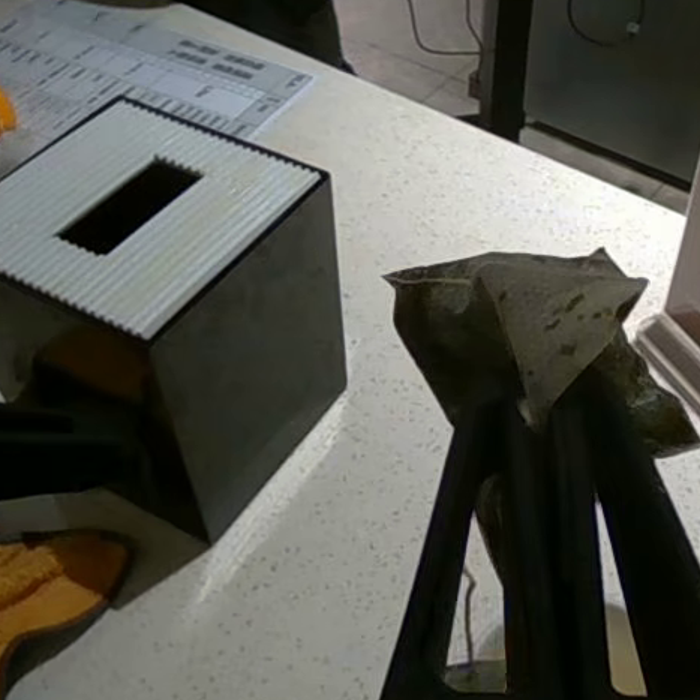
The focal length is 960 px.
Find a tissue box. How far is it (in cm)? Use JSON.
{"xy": [134, 269], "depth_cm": 41.7}
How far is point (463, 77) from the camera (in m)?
2.120
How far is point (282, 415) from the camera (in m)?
0.514
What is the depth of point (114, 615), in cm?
47.8
